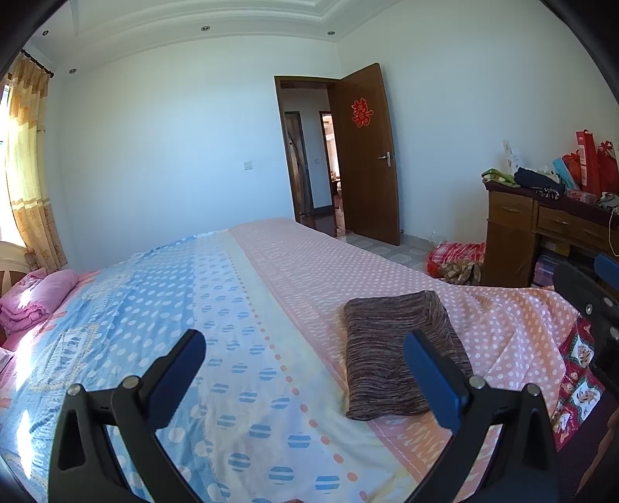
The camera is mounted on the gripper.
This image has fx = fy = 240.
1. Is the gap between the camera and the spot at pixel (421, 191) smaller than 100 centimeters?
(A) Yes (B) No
B
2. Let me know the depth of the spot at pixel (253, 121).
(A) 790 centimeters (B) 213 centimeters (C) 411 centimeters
B
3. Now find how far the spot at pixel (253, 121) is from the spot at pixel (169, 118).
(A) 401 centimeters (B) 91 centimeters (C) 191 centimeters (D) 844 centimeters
B
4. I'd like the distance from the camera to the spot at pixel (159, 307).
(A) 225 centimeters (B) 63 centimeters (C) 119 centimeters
B
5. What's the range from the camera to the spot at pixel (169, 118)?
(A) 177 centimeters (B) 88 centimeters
A
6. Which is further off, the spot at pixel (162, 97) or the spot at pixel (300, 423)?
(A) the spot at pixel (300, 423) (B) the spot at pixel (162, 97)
B
